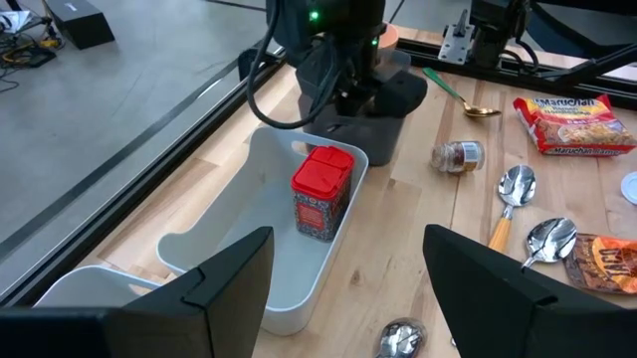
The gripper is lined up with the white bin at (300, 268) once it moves 1 inch to the left and 6 inches down.
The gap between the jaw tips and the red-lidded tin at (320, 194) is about 8 inches.
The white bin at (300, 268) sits 13 inches from the camera.
